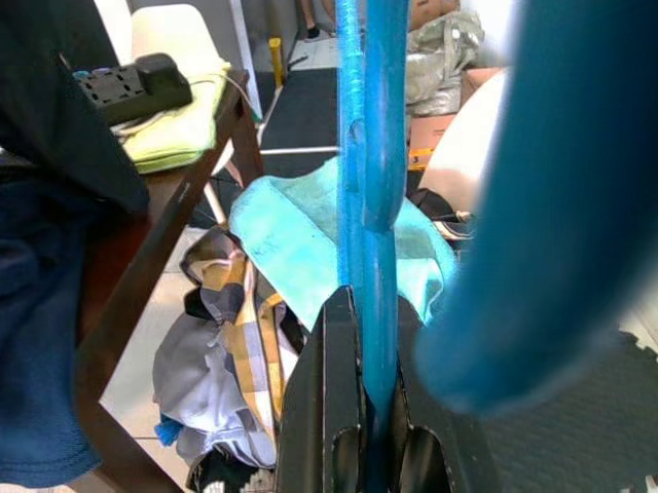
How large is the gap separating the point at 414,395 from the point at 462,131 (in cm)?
54.1

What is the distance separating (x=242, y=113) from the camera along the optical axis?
0.70 m

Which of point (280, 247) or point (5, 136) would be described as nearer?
point (5, 136)

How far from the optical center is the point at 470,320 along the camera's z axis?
0.07 metres

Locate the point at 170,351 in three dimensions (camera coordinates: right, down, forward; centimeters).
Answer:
(-21.7, 15.9, 56.4)

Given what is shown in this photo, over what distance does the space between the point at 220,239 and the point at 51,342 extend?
25.0 centimetres

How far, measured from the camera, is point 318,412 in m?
0.07

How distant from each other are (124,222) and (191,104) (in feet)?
0.75

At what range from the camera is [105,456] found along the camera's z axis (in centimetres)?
34.6

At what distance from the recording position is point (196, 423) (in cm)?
50.6

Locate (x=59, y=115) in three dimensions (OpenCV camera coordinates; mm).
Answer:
(-218, -99, 333)

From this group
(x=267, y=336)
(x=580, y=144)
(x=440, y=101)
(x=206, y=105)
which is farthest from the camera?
(x=440, y=101)

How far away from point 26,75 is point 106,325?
0.670ft

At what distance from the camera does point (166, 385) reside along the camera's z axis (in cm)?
54.2

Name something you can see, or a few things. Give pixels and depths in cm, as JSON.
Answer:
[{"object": "blue bar", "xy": [370, 185], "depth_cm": 6.8}]

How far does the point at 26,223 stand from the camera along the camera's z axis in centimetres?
35.5

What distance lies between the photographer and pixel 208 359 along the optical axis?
0.50 meters

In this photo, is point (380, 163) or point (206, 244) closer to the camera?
point (380, 163)
